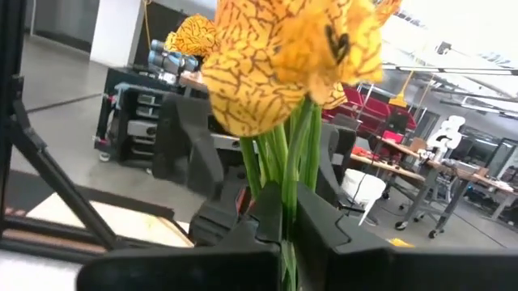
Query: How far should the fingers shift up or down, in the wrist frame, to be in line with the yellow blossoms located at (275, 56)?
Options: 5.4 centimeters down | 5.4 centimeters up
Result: 5.4 centimeters up
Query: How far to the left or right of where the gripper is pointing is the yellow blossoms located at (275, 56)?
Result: 0.6 centimeters left
